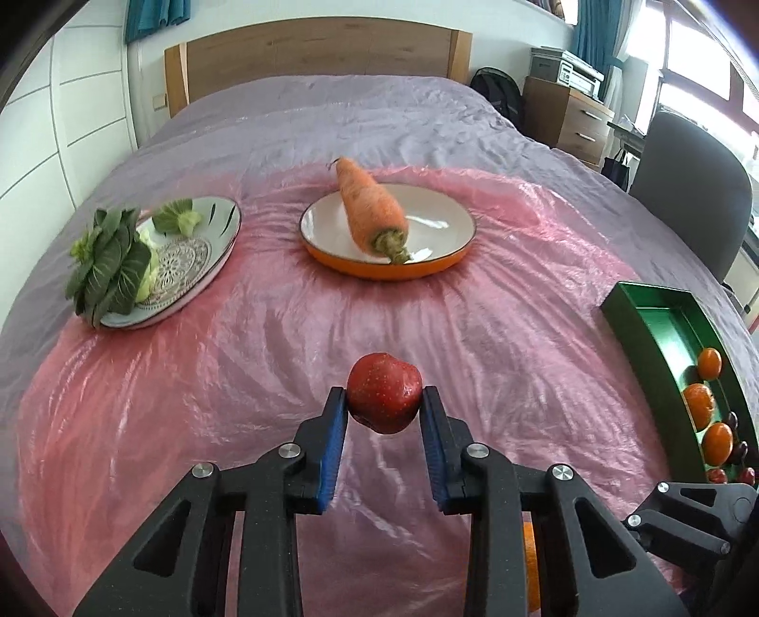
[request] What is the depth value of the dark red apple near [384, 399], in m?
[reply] 0.102 meters
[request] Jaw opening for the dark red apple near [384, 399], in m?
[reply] 0.030 meters
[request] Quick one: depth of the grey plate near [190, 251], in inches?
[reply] 10.3 inches
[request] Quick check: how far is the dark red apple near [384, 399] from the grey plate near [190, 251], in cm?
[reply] 28.3 centimeters
